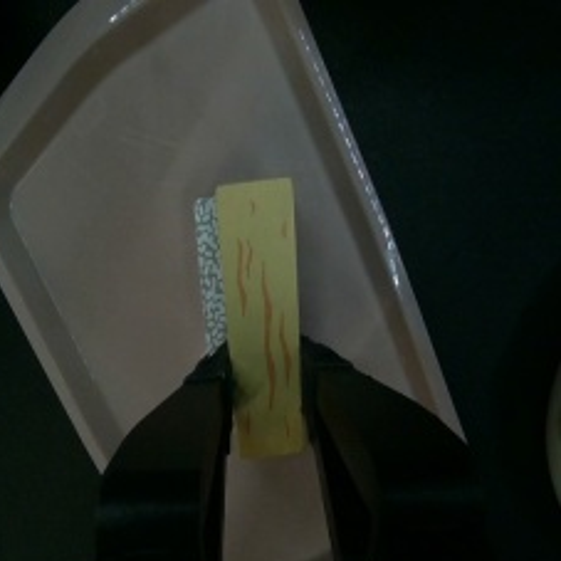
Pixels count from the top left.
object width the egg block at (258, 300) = 2.2 cm
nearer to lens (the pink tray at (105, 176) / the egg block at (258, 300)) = the egg block
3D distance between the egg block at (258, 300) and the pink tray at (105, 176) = 8.2 cm
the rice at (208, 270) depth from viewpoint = 14.3 cm
